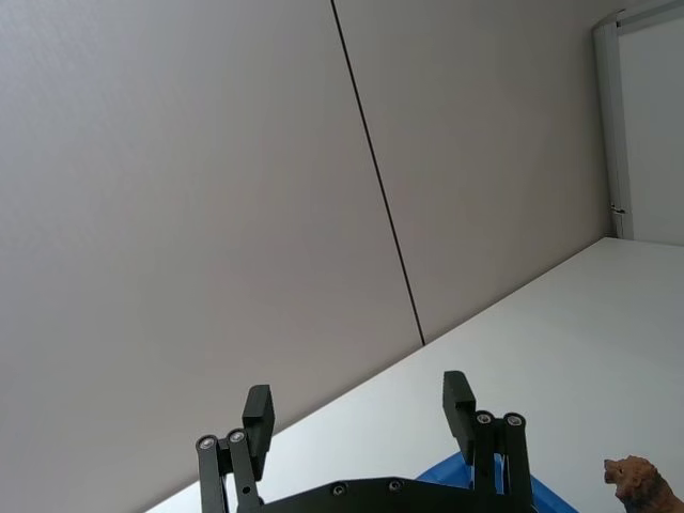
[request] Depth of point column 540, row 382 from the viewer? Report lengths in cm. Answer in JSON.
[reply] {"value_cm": 47.5}
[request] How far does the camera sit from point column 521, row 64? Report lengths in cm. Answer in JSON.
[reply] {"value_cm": 61.6}
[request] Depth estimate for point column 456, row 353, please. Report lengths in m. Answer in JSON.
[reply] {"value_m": 0.567}
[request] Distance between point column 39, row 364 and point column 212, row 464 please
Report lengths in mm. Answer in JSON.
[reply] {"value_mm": 342}
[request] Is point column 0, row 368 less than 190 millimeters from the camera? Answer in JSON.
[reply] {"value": false}
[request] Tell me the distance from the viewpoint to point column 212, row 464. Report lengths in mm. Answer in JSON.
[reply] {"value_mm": 153}
